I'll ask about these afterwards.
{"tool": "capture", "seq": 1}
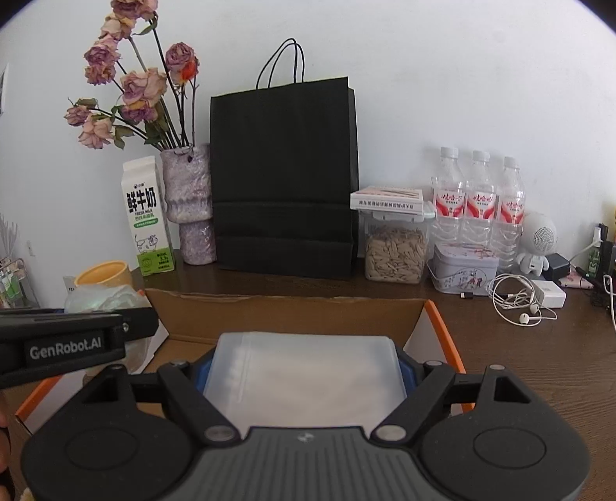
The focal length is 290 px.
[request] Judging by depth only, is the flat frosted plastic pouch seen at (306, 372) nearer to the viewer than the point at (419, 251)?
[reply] yes
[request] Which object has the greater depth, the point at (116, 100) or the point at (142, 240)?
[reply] point at (116, 100)
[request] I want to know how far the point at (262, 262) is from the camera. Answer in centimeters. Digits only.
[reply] 51.6
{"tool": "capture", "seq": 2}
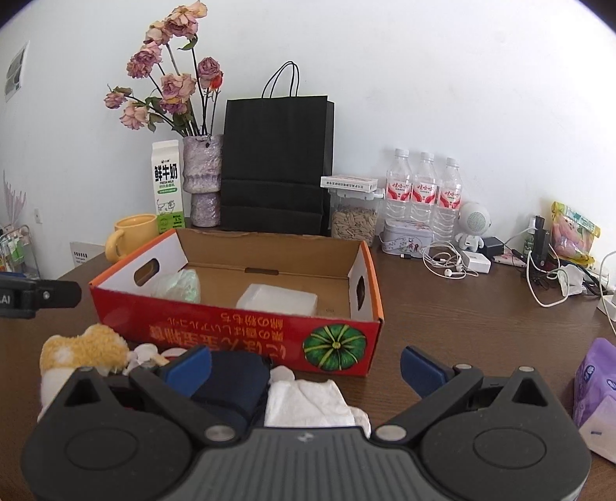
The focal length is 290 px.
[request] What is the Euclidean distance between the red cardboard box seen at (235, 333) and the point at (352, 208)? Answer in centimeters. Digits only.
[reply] 42.1
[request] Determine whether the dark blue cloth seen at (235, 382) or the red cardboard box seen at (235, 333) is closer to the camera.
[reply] dark blue cloth
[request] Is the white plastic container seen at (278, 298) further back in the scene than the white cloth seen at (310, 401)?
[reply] yes
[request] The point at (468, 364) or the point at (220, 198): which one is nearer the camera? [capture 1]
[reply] point at (468, 364)
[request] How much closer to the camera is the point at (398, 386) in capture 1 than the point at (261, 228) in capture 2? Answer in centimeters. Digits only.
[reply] 58.6
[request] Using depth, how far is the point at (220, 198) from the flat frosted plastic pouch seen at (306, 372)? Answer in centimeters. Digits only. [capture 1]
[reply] 44.9
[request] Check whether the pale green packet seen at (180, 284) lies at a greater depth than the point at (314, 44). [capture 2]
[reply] no
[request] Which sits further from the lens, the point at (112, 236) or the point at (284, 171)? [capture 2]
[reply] point at (284, 171)
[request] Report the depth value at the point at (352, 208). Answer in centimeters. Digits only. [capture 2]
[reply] 61.3
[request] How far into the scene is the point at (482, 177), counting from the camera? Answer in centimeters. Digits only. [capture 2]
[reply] 62.4
